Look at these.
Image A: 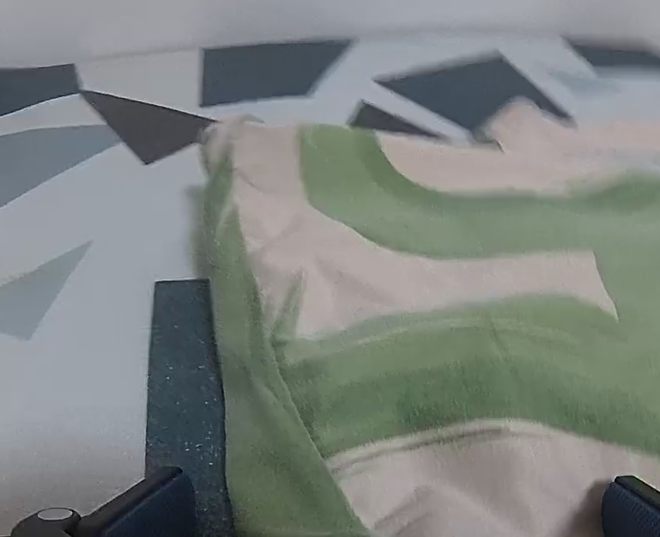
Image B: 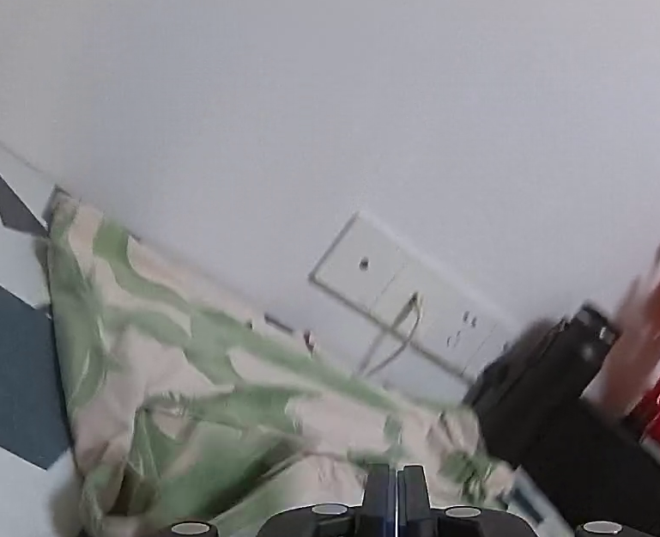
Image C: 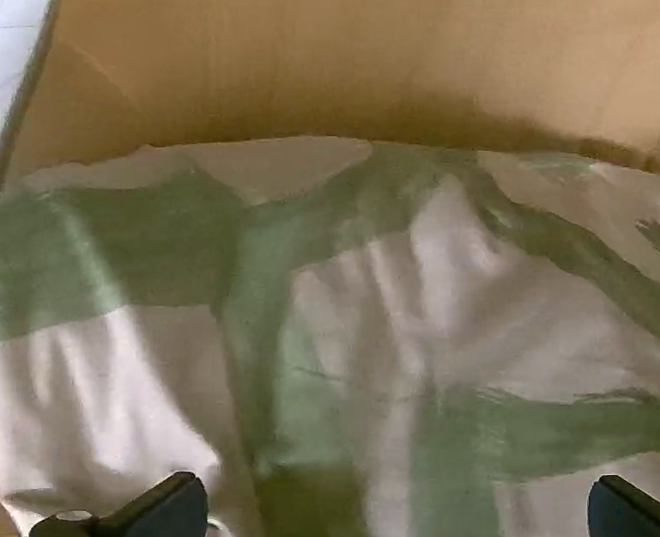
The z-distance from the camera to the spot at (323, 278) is 0.234 metres.
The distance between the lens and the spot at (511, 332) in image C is 0.235 metres.
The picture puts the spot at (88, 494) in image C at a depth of 0.170 metres.
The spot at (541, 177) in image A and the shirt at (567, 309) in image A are 0.083 metres apart.
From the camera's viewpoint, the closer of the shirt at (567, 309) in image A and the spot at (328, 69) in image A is the shirt at (567, 309) in image A.
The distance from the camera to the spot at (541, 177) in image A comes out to 0.240 metres.
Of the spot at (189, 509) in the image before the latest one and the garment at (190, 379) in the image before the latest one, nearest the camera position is the spot at (189, 509) in the image before the latest one.
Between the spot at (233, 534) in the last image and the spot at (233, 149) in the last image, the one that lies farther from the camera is the spot at (233, 149) in the last image.
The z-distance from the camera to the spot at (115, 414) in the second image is 0.314 metres.
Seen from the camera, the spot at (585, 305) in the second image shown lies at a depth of 0.798 metres.
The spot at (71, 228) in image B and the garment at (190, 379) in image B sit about 0.159 metres from each other.
